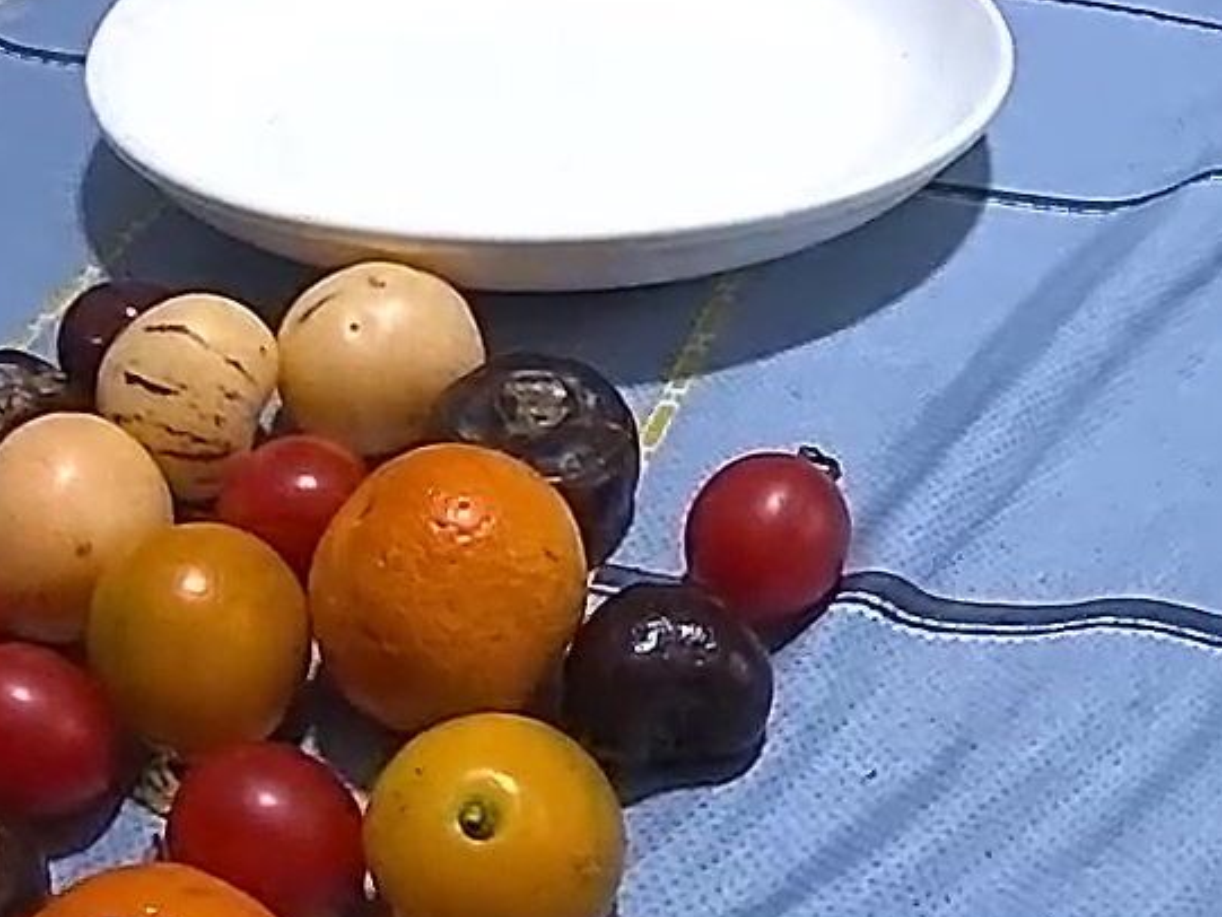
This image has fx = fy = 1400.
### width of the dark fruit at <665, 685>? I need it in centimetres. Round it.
3 centimetres

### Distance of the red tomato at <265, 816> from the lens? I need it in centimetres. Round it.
19 centimetres

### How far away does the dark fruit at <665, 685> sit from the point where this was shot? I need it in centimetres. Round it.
21 centimetres

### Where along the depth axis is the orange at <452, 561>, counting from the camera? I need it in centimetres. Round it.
20 centimetres

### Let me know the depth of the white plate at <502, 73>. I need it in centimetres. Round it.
39 centimetres

